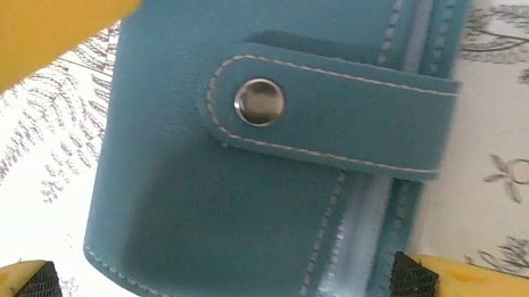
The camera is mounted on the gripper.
From this vantage point, how far off is the card holder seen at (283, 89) (centimetres)? Format: JSON
=> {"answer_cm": 8.9}
From this vantage point, how far off is the snap stud (centimetres)? Format: JSON
=> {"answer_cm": 8.9}
Is the card holder on the left or right of the gripper as seen in the photo? Format: JSON
=> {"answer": "right"}
My camera shows the card holder; should I move up or down in this frame to point straight at it? Format: JSON
=> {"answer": "up"}
In the gripper's frame, what's the up/down move from the current aim to the snap stud (centimetres)? Format: JSON Use signs: + is down.
=> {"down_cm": -3.6}
